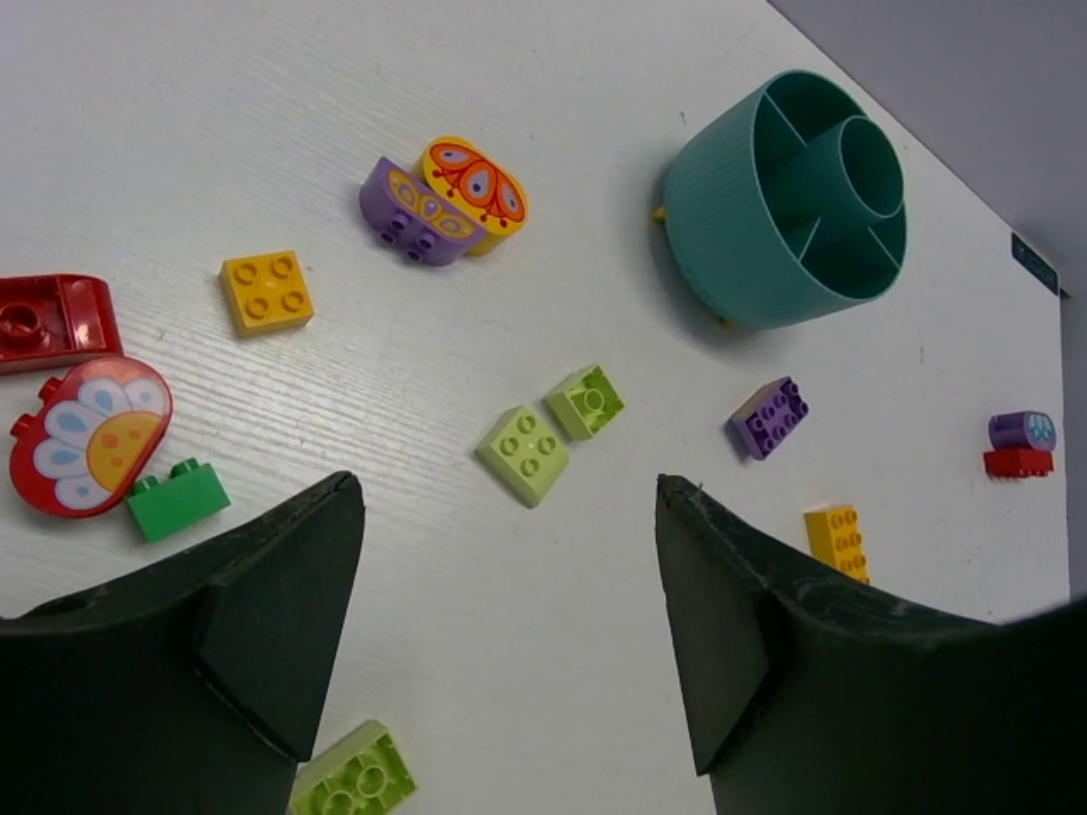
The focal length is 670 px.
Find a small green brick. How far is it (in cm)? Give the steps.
Pixel: (177, 501)
Edges: (166, 478), (189, 525)
Span in the image = √((189 − 166)² + (525 − 478)²) = 52 px
Real span ≈ 2.0 cm
Distance from the camera = focal length × real span / span in the image = 670 × 2.0 / 52 = 25.8 cm
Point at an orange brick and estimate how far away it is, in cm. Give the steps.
Pixel: (267, 291)
Edges: (227, 302), (304, 282)
Span in the image = √((304 − 227)² + (302 − 282)²) = 80 px
Real span ≈ 3.4 cm
Distance from the camera = focal length × real span / span in the image = 670 × 3.4 / 80 = 28.5 cm
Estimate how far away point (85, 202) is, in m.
0.282
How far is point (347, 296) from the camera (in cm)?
33.5
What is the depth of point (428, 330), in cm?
35.6
